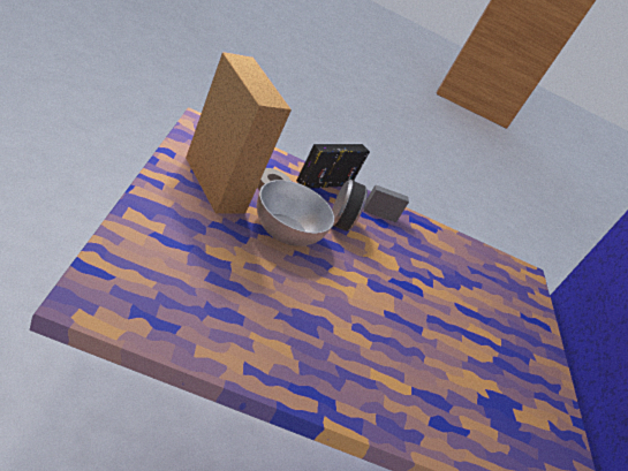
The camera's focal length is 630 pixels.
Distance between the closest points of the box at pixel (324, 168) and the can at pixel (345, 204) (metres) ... 0.054
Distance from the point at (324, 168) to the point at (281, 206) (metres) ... 0.133
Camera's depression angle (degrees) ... 34
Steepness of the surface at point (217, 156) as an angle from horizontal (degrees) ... 90
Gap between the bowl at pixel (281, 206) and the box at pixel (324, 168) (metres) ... 0.080
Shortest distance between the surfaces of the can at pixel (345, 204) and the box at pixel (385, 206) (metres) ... 0.045
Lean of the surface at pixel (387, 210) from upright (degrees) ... 0
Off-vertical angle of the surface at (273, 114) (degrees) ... 1
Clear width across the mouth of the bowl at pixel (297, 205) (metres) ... 0.123
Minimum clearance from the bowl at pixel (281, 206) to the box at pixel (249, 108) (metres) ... 0.006
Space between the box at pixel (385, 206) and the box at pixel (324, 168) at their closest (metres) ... 0.057
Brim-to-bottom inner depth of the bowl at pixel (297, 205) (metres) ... 0.051
